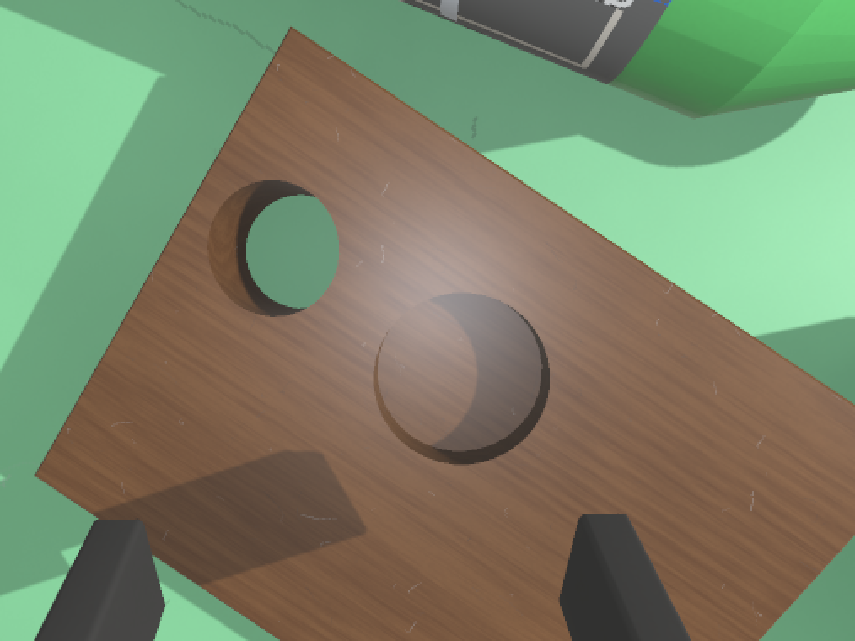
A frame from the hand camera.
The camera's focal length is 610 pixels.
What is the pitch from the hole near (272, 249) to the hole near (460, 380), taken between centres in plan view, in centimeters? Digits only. 4.8
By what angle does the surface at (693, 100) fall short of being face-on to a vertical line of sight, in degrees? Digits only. 88
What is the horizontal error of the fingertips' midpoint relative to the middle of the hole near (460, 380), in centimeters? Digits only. 2.8
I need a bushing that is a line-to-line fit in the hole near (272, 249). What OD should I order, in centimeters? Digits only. 2.8
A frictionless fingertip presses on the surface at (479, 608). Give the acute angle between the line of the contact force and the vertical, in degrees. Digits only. 0
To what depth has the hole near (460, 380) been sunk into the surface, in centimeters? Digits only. 1.0
